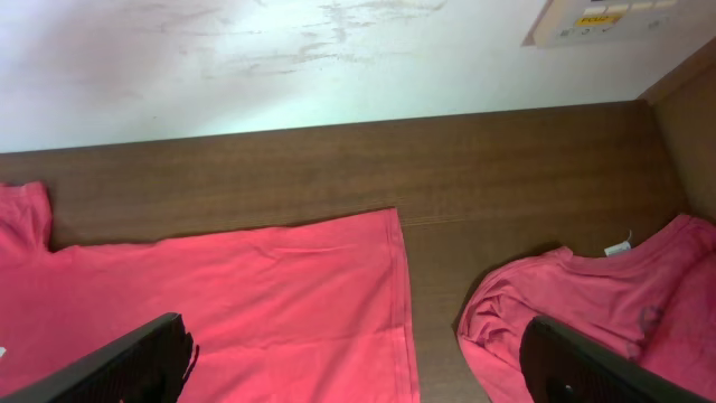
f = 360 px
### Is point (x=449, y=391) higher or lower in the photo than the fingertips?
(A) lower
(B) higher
(A)

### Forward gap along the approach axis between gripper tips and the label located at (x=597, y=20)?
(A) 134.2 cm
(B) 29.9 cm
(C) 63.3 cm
(B)

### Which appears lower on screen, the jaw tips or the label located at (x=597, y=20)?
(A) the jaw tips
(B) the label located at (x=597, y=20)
(A)

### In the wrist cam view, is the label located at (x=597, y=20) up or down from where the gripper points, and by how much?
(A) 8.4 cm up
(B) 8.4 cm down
(A)

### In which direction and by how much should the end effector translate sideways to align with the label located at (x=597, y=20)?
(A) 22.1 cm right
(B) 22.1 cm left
(A)

